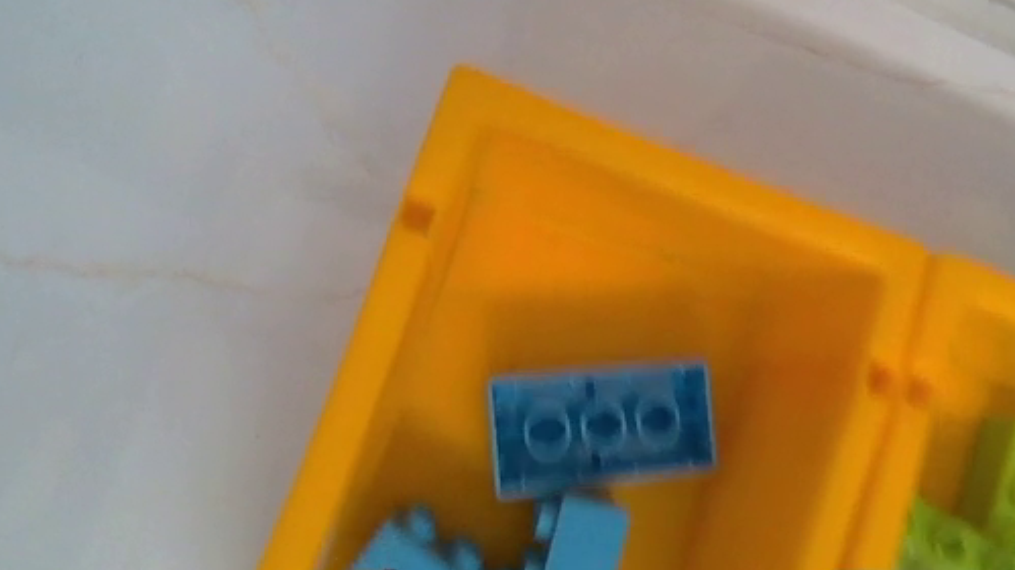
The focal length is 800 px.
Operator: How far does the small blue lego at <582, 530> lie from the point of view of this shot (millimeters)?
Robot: Maybe 210 millimeters.
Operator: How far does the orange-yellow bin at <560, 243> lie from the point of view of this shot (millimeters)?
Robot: Maybe 249 millimeters.
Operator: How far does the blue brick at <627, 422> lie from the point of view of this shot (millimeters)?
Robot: Maybe 230 millimeters.
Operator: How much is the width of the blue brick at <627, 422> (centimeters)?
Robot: My estimate is 3.0 centimeters.
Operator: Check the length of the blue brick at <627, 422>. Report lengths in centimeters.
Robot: Around 6.2 centimeters long.
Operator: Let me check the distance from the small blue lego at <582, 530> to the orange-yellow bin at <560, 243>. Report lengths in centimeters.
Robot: Somewhere around 8.8 centimeters.
